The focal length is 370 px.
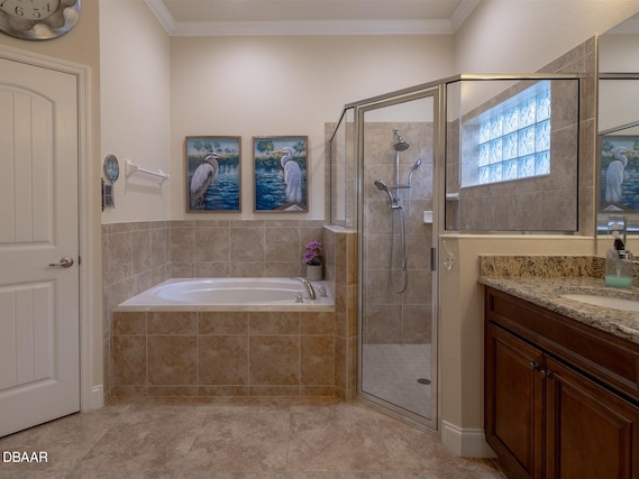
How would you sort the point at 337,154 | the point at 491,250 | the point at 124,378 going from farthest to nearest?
1. the point at 337,154
2. the point at 124,378
3. the point at 491,250

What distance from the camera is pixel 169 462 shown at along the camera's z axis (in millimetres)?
1821

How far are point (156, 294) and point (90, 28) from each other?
6.09 feet

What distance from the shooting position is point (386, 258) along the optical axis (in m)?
2.50

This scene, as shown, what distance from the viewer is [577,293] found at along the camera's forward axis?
1592 millimetres

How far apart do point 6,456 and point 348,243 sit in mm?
2137

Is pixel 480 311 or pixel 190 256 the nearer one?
pixel 480 311

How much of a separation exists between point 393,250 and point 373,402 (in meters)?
0.98

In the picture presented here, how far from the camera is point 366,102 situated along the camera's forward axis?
8.03ft

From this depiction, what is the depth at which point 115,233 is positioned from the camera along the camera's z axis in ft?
8.27

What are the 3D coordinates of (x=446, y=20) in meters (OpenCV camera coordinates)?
(1.19, -2.06, 3.51)

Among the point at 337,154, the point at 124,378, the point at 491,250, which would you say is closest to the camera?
the point at 491,250

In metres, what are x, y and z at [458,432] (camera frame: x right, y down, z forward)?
(0.71, 0.99, 1.92)

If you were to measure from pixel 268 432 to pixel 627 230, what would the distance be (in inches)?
80.6

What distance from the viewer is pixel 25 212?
2.06m

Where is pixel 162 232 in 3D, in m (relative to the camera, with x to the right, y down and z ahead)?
(-1.43, -0.06, 3.39)

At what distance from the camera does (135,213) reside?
9.46 feet

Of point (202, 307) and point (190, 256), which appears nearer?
point (202, 307)

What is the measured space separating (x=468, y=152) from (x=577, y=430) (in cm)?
150

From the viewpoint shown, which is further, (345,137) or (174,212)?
(174,212)

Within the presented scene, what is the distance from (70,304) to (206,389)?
99cm

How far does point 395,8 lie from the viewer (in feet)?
10.9

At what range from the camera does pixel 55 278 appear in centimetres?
218
